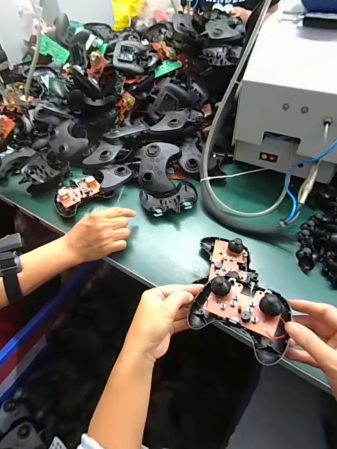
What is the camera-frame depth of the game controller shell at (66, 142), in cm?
67.2
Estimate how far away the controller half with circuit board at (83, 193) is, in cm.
57.3
